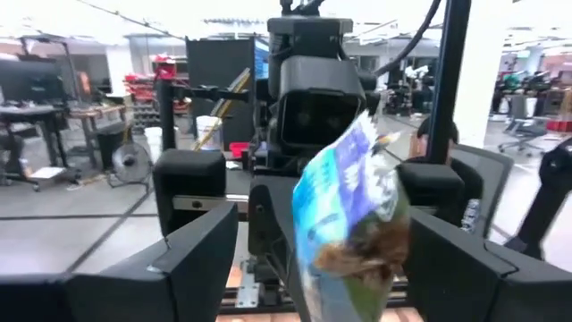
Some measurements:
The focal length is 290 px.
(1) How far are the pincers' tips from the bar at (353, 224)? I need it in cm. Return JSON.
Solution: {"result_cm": 4.1}
